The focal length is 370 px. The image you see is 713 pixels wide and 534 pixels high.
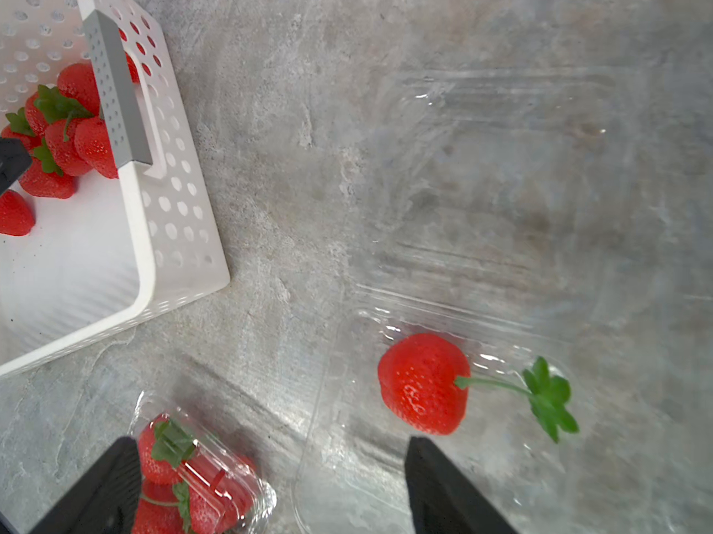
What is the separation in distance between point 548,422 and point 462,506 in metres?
0.101

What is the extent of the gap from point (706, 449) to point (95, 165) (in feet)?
1.137

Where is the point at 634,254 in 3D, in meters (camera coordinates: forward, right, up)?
(0.186, 0.114, 0.006)

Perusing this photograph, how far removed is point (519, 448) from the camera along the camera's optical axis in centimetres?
19.8

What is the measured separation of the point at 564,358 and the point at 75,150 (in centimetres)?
32.0

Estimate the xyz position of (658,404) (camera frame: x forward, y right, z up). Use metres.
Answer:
(0.185, 0.120, -0.052)

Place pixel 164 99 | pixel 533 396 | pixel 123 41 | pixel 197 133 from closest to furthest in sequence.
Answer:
pixel 533 396 → pixel 123 41 → pixel 164 99 → pixel 197 133

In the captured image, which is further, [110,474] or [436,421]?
[436,421]

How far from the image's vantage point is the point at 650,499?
187 mm

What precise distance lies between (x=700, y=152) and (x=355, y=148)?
0.466 feet

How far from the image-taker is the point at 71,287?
27.3 centimetres

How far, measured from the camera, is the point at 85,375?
10.65 inches

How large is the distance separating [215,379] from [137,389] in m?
0.073

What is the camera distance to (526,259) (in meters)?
0.195

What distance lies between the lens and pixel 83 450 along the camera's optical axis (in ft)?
0.892

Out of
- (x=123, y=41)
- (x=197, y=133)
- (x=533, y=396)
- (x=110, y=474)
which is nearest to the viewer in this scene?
(x=110, y=474)

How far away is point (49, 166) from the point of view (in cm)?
23.8

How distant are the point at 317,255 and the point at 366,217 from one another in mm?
36

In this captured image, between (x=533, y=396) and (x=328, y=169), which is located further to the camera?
(x=328, y=169)

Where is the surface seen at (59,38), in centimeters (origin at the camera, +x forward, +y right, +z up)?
(21.9, -20.9, 15.2)

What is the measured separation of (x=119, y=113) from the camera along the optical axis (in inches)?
6.10

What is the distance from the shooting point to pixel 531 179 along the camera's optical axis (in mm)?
194
